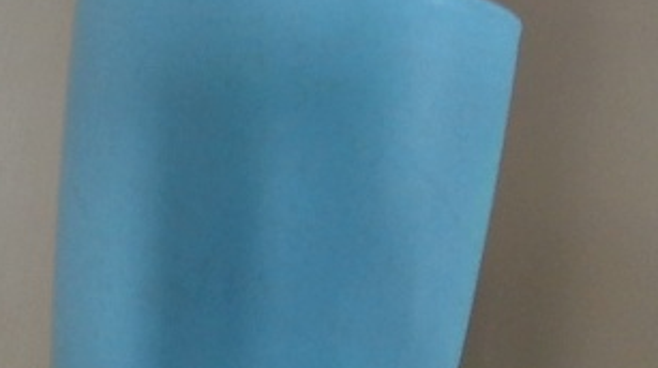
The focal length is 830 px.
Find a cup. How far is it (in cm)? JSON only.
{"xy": [286, 125], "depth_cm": 10.7}
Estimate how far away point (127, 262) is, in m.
0.115
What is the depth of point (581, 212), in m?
0.432
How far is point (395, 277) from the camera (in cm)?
11.6
